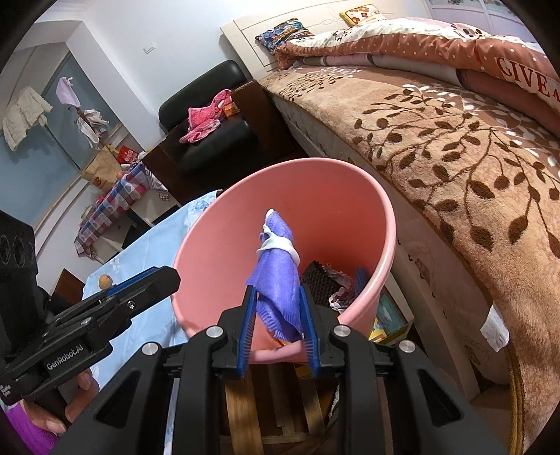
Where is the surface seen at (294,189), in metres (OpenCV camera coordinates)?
(0.020, -0.061, 0.268)

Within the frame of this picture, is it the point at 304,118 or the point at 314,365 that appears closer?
the point at 314,365

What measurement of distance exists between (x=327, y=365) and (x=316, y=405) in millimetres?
462

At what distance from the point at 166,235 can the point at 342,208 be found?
0.299 meters

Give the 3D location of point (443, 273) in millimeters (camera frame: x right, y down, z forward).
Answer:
(197, 43, 199)

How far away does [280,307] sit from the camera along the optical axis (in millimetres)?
101

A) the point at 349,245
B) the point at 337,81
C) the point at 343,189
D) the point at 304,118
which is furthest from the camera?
the point at 304,118

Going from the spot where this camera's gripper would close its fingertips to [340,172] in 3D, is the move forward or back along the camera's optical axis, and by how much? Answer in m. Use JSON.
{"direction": "forward", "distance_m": 0.081}

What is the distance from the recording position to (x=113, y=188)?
1.431 metres

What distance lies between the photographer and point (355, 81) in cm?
40.4

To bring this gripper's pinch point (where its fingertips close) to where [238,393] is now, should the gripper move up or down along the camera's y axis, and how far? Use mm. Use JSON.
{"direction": "down", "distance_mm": 155}

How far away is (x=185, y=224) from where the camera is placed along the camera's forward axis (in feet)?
1.052

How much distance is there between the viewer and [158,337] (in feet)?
0.716

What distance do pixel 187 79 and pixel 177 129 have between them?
0.529 metres

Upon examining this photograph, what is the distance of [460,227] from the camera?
139 millimetres

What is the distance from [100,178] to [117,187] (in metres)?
0.426

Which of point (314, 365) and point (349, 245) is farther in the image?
point (349, 245)

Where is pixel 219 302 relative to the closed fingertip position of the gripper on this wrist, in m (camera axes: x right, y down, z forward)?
(-0.073, 0.043, 0.120)

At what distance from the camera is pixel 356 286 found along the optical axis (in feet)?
0.943

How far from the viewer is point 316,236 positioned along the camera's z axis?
1.008 feet

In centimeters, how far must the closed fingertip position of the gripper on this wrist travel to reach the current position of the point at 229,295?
16.4

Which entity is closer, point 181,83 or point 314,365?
point 314,365

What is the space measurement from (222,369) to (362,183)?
0.602 feet

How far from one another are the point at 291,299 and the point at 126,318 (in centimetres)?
9.4

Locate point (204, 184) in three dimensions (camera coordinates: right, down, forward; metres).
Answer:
(-0.507, -0.365, 1.389)

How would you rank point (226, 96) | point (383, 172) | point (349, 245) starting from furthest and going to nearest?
point (226, 96), point (349, 245), point (383, 172)

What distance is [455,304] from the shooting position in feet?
0.620
